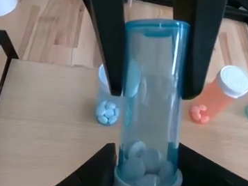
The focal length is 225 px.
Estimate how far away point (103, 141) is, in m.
0.19
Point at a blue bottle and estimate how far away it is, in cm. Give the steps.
Position in the image: (150, 99)
Edge pixels: (122, 110), (181, 112)
Size in pixels = √((181 - 122)² + (112 - 110)²) = 59 px
True size ≈ 2.2 cm
Distance from the camera = focal length × true size / size in pixels = 225 × 2.2 / 59 = 8.4 cm
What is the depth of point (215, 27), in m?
0.10
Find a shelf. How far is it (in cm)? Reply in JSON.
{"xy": [38, 127], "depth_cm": 18.9}
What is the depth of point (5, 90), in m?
0.20
